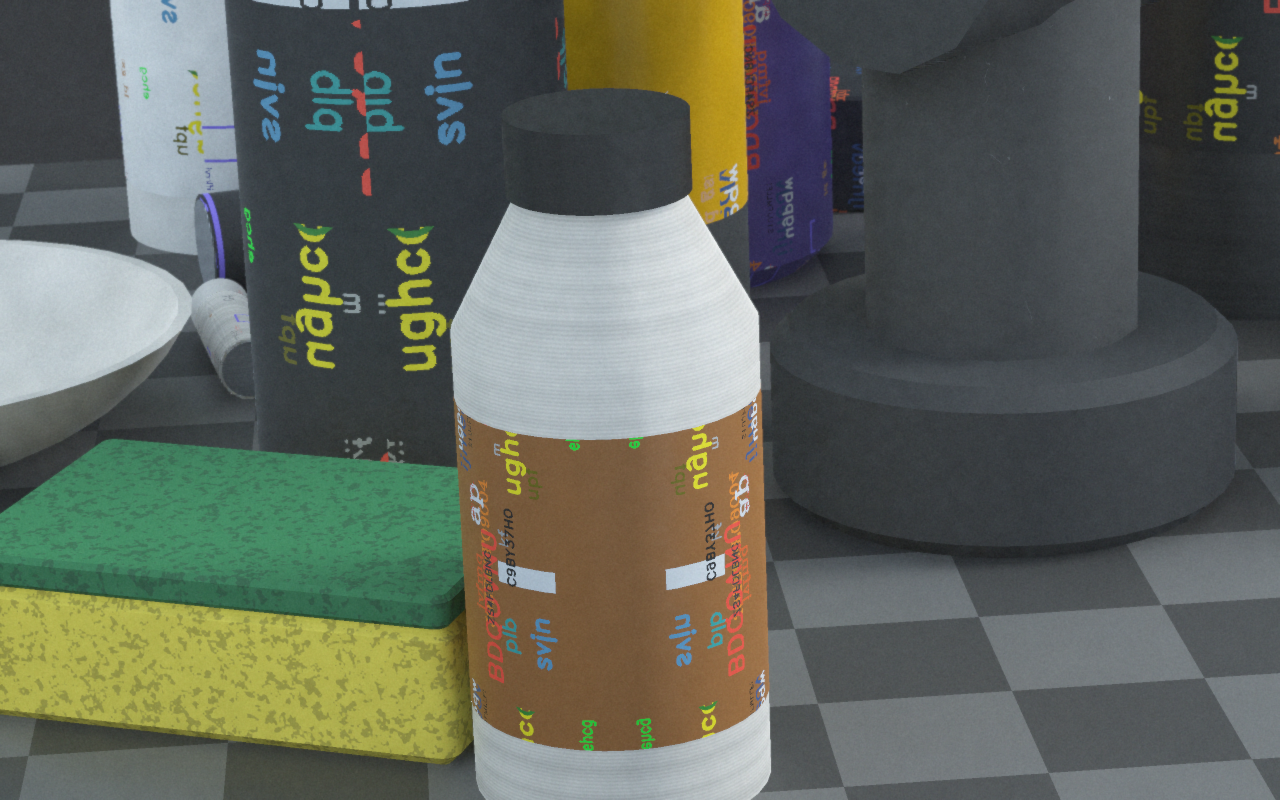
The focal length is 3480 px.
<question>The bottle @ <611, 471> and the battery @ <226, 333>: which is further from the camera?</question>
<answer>the battery</answer>
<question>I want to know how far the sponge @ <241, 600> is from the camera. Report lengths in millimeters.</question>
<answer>593 millimetres</answer>
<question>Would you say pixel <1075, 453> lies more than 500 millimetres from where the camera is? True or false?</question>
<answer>true</answer>
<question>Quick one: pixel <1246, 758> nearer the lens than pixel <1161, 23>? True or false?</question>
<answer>true</answer>
